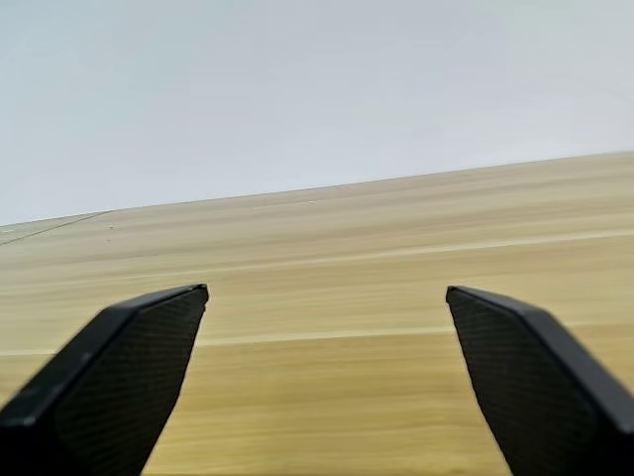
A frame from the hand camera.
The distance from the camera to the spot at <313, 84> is 480 mm.
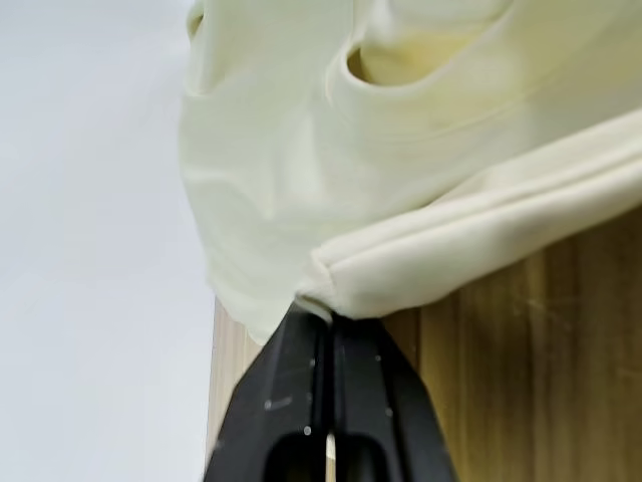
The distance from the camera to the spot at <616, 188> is 63 mm.
